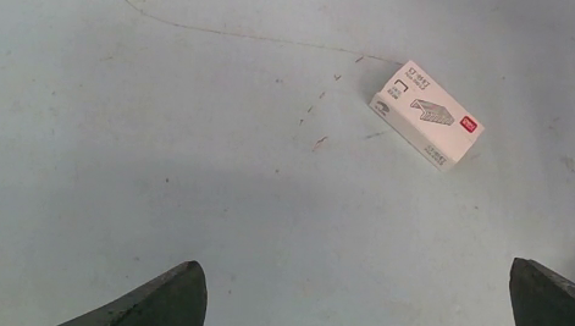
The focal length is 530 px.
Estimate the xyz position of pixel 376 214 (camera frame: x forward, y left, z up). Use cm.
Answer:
(25.3, -4.4, -2.5)

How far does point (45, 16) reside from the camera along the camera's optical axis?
0.267 m

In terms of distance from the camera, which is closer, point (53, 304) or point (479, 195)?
point (53, 304)

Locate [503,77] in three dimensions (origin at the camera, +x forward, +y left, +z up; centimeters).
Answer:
(31.2, -13.3, 5.3)

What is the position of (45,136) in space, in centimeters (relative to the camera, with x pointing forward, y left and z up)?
(24.1, 10.1, 1.1)

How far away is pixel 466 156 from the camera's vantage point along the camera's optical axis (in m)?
0.280

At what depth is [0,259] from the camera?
215 millimetres

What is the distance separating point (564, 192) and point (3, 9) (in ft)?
0.982

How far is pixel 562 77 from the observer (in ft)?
1.061

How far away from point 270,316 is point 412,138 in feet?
0.384

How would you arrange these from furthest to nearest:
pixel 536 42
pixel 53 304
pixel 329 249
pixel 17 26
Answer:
pixel 536 42, pixel 17 26, pixel 329 249, pixel 53 304

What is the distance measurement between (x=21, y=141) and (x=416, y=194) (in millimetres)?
180

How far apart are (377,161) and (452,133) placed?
41 mm

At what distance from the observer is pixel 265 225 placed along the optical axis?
24.0cm

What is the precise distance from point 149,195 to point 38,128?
5.4 cm

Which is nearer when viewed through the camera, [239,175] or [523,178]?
[239,175]

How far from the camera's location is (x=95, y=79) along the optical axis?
257mm

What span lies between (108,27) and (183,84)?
0.045m

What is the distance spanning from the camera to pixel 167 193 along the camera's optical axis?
0.783 ft

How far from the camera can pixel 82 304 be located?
21.2cm

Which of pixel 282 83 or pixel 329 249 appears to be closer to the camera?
pixel 329 249

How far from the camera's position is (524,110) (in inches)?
11.97

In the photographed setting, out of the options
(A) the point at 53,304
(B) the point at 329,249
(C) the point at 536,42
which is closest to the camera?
(A) the point at 53,304
